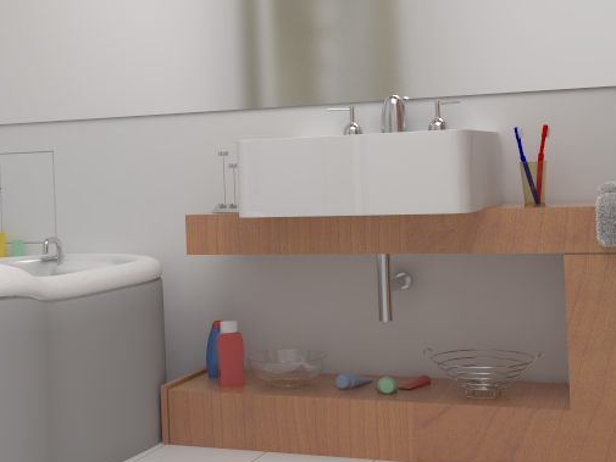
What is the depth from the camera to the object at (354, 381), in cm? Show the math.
Opposite edges: (335, 382), (374, 379)
Physical size across the line of sight ≈ 11.8 cm
Apparent size = √((374 - 335)² + (382 - 379)²) = 39 px
Focal length ≈ 1080 px
Depth = focal length × physical size / apparent size = 1080 × 11.8 / 39 = 326.8 cm
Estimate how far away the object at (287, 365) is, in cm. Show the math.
Opposite edges: (250, 367), (323, 367)
Physical size across the line of sight ≈ 22.8 cm
Apparent size = 323 - 250 = 73 px
Depth = focal length × physical size / apparent size = 1080 × 22.8 / 73 = 337.3 cm
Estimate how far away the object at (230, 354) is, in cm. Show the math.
Opposite edges: (229, 320), (231, 386)
Physical size across the line of sight ≈ 20.6 cm
Apparent size = √((231 - 229)² + (386 - 320)²) = 66 px
Depth = focal length × physical size / apparent size = 1080 × 20.6 / 66 = 337.1 cm
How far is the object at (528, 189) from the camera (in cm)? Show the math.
Opposite edges: (532, 161), (532, 206)
Physical size across the line of sight ≈ 13.0 cm
Apparent size = 206 - 161 = 45 px
Depth = focal length × physical size / apparent size = 1080 × 13.0 / 45 = 312.0 cm
